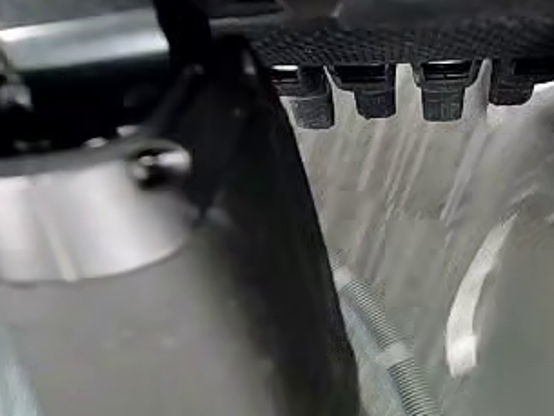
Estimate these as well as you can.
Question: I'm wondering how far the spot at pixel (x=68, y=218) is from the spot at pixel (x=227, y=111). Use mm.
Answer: approx. 16 mm

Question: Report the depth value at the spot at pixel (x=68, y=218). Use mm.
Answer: approx. 46 mm

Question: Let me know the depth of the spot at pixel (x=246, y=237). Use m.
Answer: approx. 0.052 m

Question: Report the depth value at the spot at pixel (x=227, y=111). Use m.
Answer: approx. 0.053 m

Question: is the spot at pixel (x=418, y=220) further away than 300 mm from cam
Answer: yes

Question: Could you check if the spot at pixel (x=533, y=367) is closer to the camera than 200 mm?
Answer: yes

